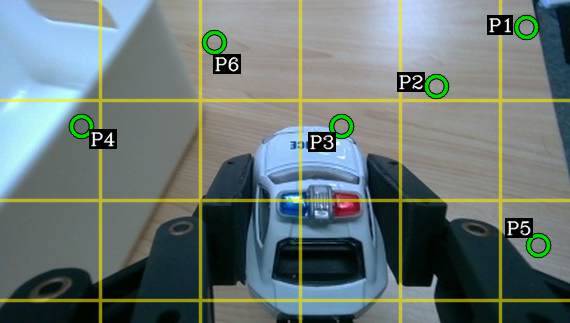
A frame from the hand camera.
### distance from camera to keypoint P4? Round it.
0.11 meters

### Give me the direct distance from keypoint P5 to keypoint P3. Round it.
0.12 meters

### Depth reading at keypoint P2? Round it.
0.21 meters

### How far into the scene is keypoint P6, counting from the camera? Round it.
0.26 meters

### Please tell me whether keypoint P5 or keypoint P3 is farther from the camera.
keypoint P3

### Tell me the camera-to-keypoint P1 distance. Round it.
0.23 meters

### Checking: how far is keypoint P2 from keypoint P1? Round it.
0.10 meters

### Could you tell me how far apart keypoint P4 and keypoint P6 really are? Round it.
0.18 meters

